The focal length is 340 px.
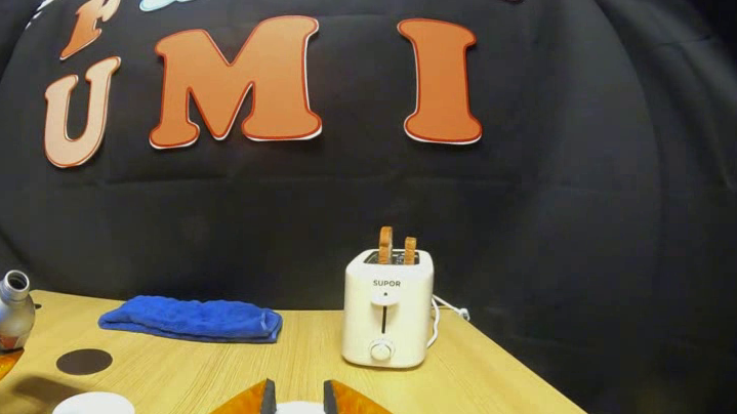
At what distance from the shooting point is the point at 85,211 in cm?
57.8

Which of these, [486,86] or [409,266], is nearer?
[409,266]

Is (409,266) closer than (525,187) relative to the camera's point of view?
Yes

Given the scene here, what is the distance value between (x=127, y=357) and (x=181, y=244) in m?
0.315

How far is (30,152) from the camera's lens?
557 mm

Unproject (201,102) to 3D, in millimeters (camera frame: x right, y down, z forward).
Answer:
(-338, -262, 597)

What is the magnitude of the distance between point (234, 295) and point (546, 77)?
885 mm

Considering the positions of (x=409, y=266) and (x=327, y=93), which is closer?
(x=409, y=266)

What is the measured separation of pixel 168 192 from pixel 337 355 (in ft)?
1.674

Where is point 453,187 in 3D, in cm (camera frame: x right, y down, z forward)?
(16.8, -4.6, 62.6)

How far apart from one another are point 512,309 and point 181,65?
954mm

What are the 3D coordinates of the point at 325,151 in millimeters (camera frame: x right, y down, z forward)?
(-79, -122, 615)

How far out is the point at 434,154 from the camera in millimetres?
617

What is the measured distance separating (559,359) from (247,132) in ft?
2.988

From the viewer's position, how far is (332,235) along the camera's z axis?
0.644 m

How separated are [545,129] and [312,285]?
62.4 cm

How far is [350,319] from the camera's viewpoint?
0.439m

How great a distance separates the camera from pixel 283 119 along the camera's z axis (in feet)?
1.982

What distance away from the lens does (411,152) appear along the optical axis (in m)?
0.617

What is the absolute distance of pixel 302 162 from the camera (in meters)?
0.618

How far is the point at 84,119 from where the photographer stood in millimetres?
577
